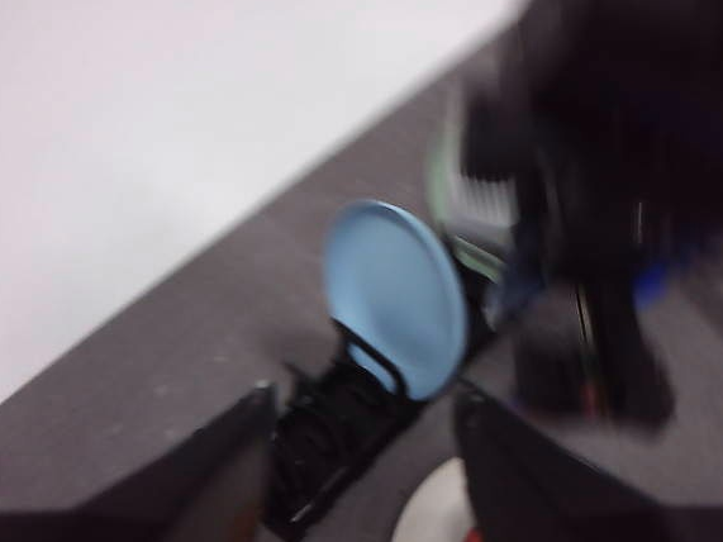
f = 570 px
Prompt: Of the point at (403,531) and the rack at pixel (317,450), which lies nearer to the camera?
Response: The point at (403,531)

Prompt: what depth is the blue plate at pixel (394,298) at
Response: Approximately 56.7 cm

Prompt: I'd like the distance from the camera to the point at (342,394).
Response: Approximately 59.4 cm

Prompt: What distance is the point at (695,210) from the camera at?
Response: Approximately 19.7 cm

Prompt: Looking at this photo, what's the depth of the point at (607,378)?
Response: Approximately 22.7 cm

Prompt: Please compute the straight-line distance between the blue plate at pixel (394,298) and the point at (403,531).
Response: Approximately 21.1 cm

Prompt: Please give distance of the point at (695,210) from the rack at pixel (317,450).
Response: Approximately 43.8 cm

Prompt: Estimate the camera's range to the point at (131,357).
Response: Approximately 77.0 cm

